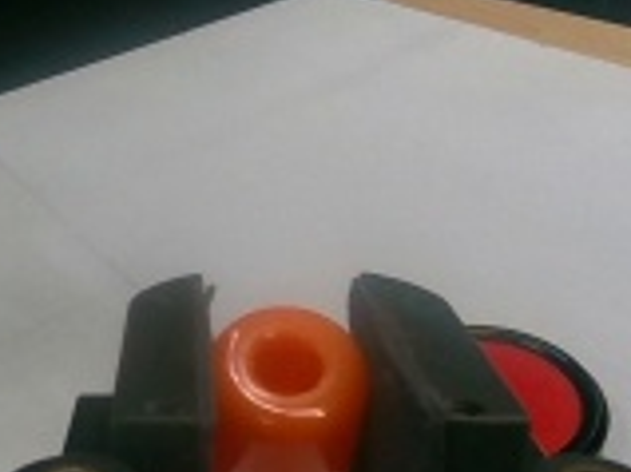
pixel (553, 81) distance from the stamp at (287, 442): 0.42 metres
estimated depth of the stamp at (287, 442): 0.09 metres
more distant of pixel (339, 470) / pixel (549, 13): pixel (549, 13)
